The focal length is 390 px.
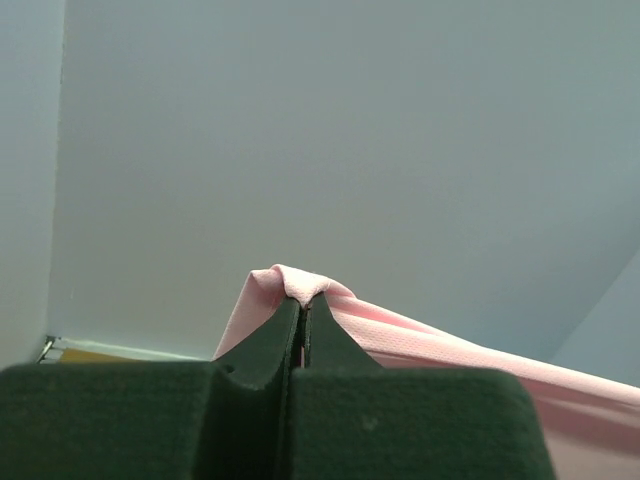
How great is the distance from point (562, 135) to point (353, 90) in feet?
1.353

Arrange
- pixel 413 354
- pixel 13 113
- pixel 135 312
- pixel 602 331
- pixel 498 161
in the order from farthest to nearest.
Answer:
pixel 602 331 > pixel 135 312 > pixel 498 161 > pixel 13 113 > pixel 413 354

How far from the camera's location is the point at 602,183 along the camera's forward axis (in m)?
0.791

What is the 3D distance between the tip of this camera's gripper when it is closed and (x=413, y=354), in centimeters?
5.0

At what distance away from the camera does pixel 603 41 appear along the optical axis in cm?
65.4

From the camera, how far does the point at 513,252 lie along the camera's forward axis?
0.854 m

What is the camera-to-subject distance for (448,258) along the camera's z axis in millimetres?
842

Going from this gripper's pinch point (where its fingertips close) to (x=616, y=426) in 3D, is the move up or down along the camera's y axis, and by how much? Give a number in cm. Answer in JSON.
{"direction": "down", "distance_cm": 6.6}

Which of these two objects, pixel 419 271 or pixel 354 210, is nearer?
pixel 354 210

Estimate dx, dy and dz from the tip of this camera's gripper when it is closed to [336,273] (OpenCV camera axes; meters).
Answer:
(0.036, 0.042, 0.678)

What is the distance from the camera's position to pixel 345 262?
2.683 feet

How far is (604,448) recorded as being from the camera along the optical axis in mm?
187

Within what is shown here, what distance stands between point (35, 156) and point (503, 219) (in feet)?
2.758

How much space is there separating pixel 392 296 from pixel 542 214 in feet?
1.175

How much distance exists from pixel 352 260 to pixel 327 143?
0.826 ft

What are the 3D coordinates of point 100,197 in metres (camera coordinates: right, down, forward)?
(-0.395, -0.084, 0.692)

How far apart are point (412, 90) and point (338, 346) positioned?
65.7cm

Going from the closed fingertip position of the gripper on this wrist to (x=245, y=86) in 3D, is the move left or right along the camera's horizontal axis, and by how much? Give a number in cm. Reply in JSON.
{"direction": "left", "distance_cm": 11.8}

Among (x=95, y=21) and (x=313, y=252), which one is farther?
(x=313, y=252)

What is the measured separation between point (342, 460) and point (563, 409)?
19.3 cm

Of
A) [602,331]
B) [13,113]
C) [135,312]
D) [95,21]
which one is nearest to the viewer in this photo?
[13,113]

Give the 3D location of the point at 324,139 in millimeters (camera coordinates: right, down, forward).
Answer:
(3, -185, 687)

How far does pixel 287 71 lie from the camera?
24.60 inches

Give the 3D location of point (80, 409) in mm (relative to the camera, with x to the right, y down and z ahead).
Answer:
(-20, 13, 31)

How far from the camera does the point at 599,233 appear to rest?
33.61 inches

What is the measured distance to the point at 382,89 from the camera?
0.655m
